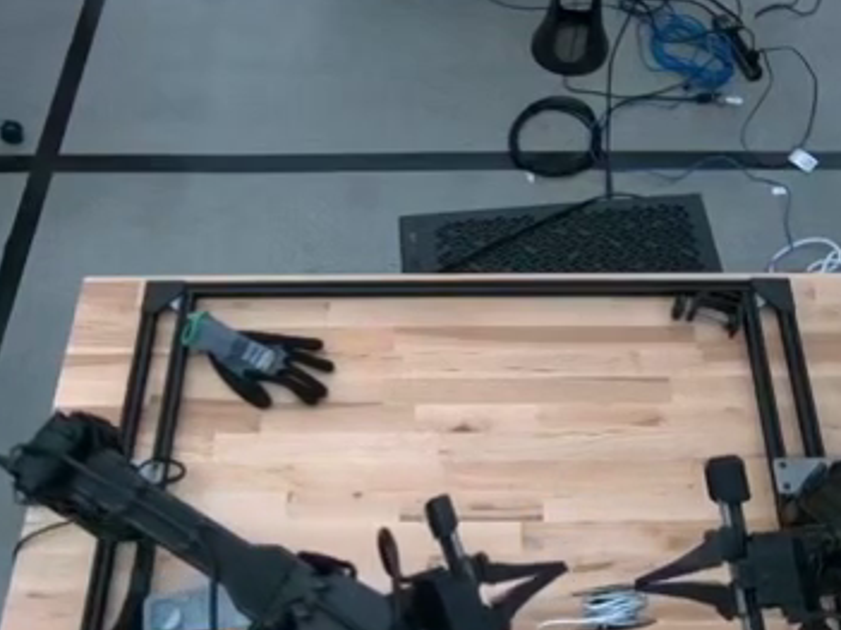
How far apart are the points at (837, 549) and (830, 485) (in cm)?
32.9
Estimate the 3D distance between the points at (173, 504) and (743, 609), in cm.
47.0
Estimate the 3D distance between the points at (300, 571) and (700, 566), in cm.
32.5
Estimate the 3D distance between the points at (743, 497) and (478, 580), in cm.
22.4
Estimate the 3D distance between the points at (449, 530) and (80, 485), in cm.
30.1
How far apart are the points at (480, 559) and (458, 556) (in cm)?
1.8
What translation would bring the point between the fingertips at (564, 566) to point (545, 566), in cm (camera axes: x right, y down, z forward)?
-1.7, -0.2, -0.9
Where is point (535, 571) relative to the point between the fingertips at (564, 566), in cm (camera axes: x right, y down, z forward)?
-2.6, 0.1, -1.2
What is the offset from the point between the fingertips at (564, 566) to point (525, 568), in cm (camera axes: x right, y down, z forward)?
-3.4, -0.1, -1.4
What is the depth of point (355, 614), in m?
0.540
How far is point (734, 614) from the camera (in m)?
0.603
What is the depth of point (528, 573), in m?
0.639
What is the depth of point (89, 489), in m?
0.615
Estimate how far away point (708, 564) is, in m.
0.608
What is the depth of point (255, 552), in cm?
63.1
